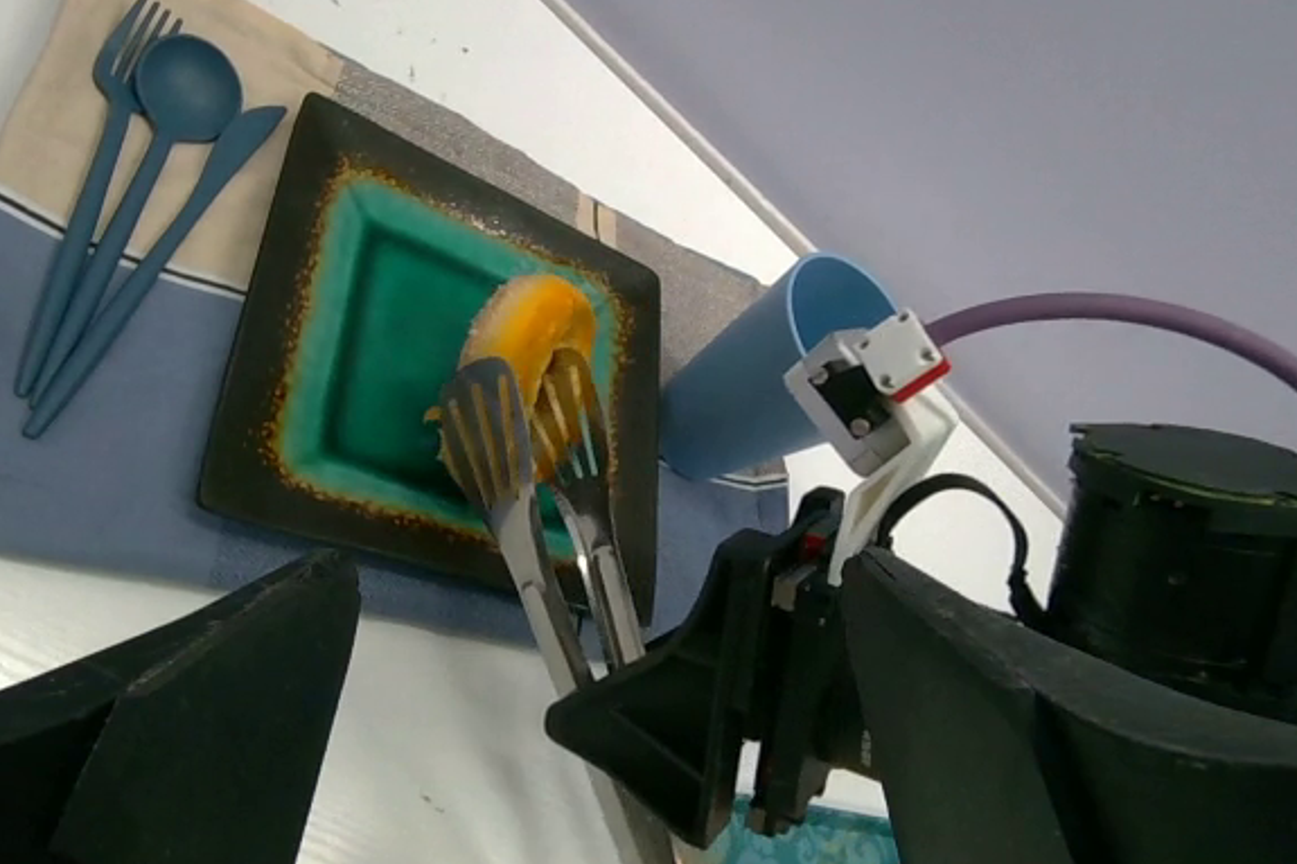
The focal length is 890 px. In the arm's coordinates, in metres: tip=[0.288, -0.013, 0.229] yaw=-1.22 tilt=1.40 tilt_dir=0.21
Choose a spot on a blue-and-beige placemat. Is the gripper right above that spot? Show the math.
Blue-and-beige placemat: pixel (41, 456)
Spot straight below the gripper: (224, 741)
Gap right in the image ≈ -0.076 m
Gap up in the image ≈ 0.082 m
Image right, in the arm's axes = (cos(yaw), sin(yaw)) = (cos(-1.22), sin(-1.22)) = (0.344, -0.939)
Image up, in the arm's axes = (-sin(yaw), cos(yaw)) = (0.939, 0.344)
Move = gap right * image right + gap up * image up = -0.076 * (0.344, -0.939) + 0.082 * (0.939, 0.344) = (0.051, 0.100) m
Target = tip + move = (0.288, -0.013) + (0.051, 0.100) = (0.339, 0.087) m
Distance to move = sqrt(0.051^2 + 0.100^2) = 0.112 m
Lined up (within 0.02 m)? 0.112 >= 0.02, so no
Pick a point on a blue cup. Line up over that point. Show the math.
Blue cup: pixel (752, 377)
Spot straight below the gripper: (224, 741)
Gap right in the image ≈ 0.179 m
Gap up in the image ≈ 0.170 m
Image right, in the arm's axes = (cos(yaw), sin(yaw)) = (cos(-1.22), sin(-1.22)) = (0.344, -0.939)
Image up, in the arm's axes = (-sin(yaw), cos(yaw)) = (0.939, 0.344)
Move = gap right * image right + gap up * image up = 0.179 * (0.344, -0.939) + 0.170 * (0.939, 0.344) = (0.221, -0.110) m
Target = tip + move = (0.288, -0.013) + (0.221, -0.110) = (0.509, -0.123) m
Distance to move = sqrt(0.221^2 + (-0.110)^2) = 0.247 m
Already lined up (within 0.02 m)? 0.247 >= 0.02, so no
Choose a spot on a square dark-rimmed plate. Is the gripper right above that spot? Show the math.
Square dark-rimmed plate: pixel (348, 287)
Spot straight below the gripper: (224, 741)
Gap right in the image ≈ 0.011 m
Gap up in the image ≈ 0.187 m
Image right, in the arm's axes = (cos(yaw), sin(yaw)) = (cos(-1.22), sin(-1.22)) = (0.344, -0.939)
Image up, in the arm's axes = (-sin(yaw), cos(yaw)) = (0.939, 0.344)
Move = gap right * image right + gap up * image up = 0.011 * (0.344, -0.939) + 0.187 * (0.939, 0.344) = (0.179, 0.054) m
Target = tip + move = (0.288, -0.013) + (0.179, 0.054) = (0.467, 0.041) m
Distance to move = sqrt(0.179^2 + 0.054^2) = 0.187 m
Lined up (within 0.02 m)? 0.187 >= 0.02, so no
